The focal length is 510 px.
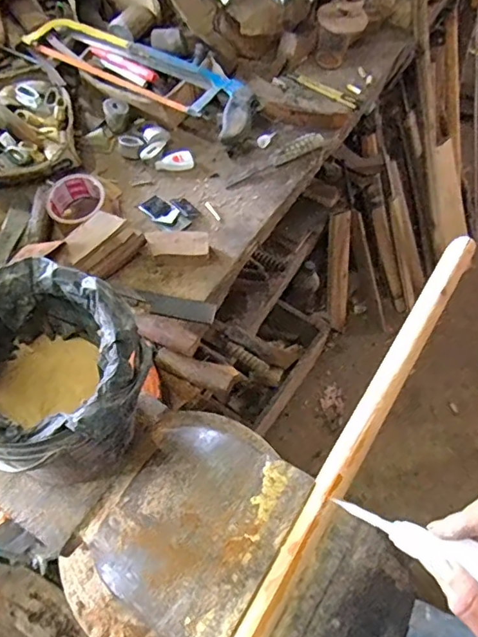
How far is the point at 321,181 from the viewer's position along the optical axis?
132.9cm

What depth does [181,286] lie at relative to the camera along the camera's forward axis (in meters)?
0.733

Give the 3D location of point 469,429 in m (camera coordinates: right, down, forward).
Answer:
(0.656, 0.317, 1.447)

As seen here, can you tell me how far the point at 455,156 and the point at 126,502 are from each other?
4.616ft

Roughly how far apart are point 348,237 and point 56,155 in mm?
805

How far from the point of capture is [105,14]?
102.9 centimetres

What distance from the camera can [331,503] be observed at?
366 millimetres

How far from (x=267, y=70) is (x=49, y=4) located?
46.3 centimetres

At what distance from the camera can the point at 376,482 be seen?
1.392 m

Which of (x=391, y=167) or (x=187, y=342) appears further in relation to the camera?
(x=391, y=167)

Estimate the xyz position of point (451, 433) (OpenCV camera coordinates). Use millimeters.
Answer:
(609, 328, 1454)

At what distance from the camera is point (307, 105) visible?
0.895 metres

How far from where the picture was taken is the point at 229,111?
0.801 metres

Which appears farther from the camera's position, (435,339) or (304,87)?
(435,339)

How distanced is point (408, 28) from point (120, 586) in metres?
1.165

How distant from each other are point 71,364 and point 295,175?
58.9 cm

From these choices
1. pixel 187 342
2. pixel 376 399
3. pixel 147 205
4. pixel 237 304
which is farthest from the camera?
pixel 237 304

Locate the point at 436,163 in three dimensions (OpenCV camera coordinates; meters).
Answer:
(0.562, -0.440, 1.451)

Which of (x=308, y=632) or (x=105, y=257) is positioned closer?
(x=308, y=632)

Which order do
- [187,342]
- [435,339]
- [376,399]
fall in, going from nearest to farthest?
1. [376,399]
2. [187,342]
3. [435,339]

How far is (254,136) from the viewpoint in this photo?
91.0cm

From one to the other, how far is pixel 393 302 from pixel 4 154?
3.785ft

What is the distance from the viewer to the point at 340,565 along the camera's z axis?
355mm
